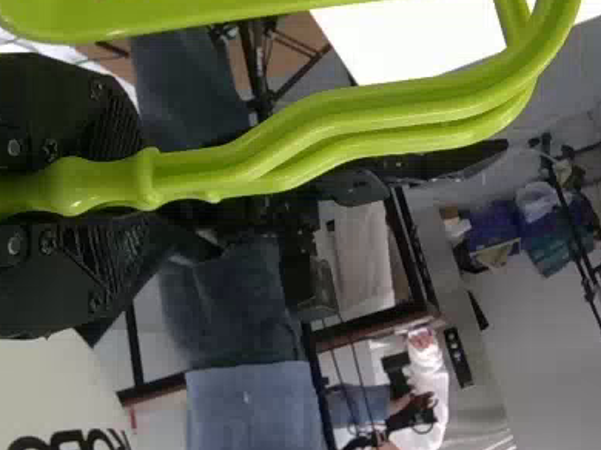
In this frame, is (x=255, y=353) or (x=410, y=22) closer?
(x=410, y=22)

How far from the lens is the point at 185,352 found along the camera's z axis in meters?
1.165

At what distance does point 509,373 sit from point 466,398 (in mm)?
1287

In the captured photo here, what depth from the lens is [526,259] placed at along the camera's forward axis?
15.960 ft

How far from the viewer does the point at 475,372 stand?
3.723 metres

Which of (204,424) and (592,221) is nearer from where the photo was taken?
(204,424)

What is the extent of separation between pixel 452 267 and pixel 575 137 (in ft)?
3.657

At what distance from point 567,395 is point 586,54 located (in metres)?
3.079

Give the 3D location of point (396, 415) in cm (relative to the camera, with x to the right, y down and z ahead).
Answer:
(21.2, 41.6, 133.0)

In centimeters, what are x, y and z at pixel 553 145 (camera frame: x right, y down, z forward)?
(145.4, -45.5, 333.7)

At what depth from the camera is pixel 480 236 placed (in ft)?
13.827

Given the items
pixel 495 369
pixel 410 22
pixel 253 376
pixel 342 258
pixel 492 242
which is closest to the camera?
pixel 410 22

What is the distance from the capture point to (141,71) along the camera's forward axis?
1.314 m

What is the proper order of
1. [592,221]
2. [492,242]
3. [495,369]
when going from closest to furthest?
1. [592,221]
2. [492,242]
3. [495,369]

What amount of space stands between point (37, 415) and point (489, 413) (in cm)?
373.4

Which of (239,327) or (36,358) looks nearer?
(36,358)

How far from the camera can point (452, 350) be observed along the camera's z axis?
3.768m

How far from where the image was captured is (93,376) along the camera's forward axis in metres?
0.381

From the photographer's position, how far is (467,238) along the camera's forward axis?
4.261 metres

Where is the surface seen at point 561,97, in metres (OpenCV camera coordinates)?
(1.282, -0.624, 2.839)

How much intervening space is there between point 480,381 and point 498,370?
1251 mm

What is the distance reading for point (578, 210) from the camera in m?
3.591

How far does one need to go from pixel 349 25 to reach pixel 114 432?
57.5 cm
